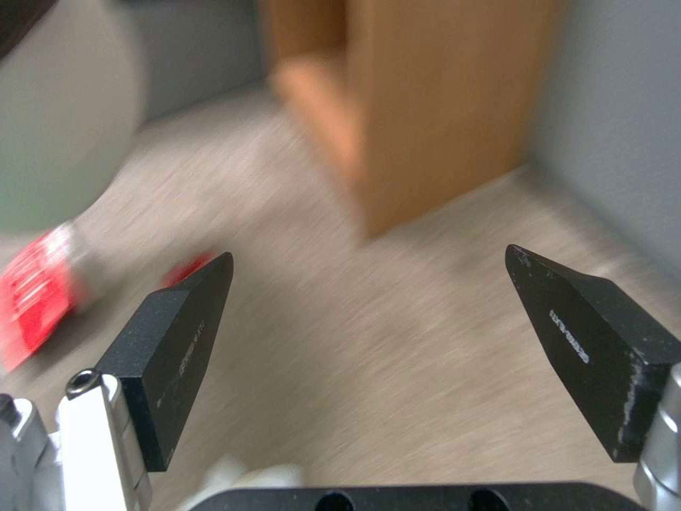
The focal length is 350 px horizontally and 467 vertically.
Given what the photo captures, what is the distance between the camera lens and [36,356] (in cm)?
31.7

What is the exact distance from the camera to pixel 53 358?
12.36 inches

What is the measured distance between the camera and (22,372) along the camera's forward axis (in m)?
0.306

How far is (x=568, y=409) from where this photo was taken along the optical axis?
27.1 cm

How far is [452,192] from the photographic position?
16.23 inches

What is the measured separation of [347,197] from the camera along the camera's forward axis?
0.411 metres

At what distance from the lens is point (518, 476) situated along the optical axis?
0.247 metres
